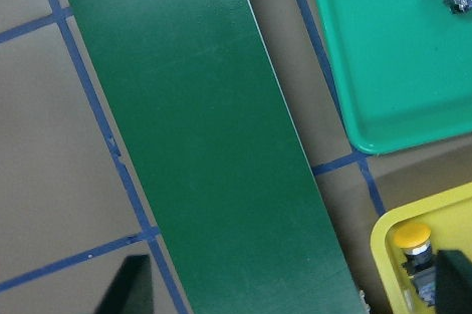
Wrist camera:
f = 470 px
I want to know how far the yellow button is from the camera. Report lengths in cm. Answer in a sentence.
Its depth is about 47.0 cm.
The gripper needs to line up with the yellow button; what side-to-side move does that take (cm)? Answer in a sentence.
It's 14.3 cm right.
